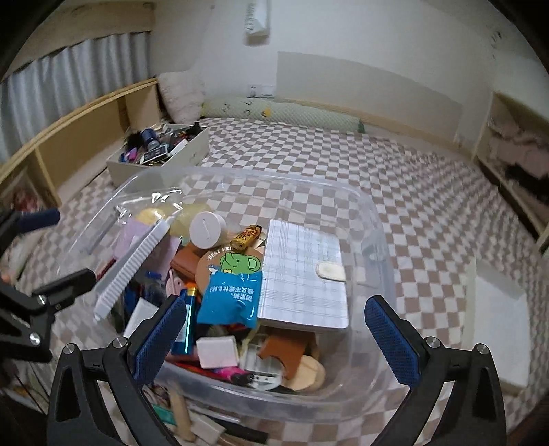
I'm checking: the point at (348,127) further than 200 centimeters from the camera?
No

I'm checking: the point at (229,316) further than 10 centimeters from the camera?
Yes

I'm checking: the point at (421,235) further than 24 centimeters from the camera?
Yes

